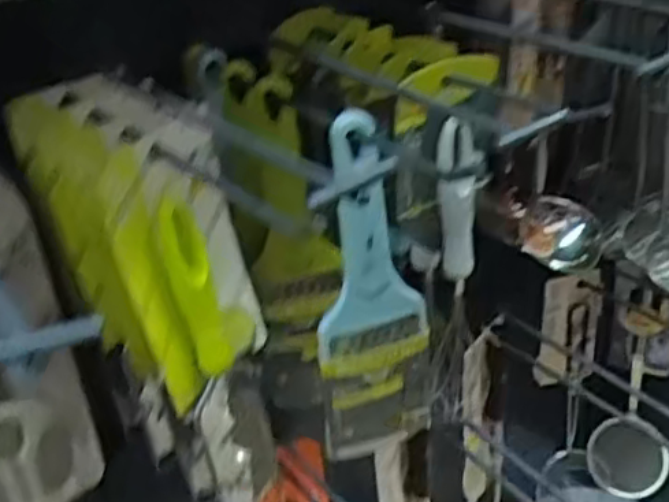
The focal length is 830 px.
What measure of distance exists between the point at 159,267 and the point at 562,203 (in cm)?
46.8

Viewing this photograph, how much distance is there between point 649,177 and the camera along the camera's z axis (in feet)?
3.214

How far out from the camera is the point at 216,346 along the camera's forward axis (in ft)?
1.626

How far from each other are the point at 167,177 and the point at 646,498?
1.006 meters

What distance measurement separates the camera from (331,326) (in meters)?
0.495

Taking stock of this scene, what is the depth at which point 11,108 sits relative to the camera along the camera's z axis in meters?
0.519

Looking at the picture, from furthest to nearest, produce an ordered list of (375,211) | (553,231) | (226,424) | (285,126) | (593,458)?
1. (593,458)
2. (553,231)
3. (226,424)
4. (285,126)
5. (375,211)

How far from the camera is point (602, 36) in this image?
2.504 ft

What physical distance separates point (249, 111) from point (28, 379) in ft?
0.726

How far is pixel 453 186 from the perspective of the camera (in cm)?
50.9

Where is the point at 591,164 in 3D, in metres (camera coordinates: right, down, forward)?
(0.345, -0.115, 1.094)

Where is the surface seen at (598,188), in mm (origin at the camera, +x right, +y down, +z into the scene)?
(372, -89, 1150)

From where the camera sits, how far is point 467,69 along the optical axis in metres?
0.516

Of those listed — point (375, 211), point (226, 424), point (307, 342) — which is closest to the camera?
point (375, 211)

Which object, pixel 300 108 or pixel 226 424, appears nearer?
pixel 300 108

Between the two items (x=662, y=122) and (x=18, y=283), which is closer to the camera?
(x=18, y=283)

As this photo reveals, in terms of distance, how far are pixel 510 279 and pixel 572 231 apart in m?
0.078

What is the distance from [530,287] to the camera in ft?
2.676

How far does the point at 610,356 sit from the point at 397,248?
0.662 m

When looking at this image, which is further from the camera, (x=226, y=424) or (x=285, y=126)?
(x=226, y=424)

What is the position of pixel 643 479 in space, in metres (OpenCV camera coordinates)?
(0.442, 0.326, 1.180)

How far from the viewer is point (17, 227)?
498mm

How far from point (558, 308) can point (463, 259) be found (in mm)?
442
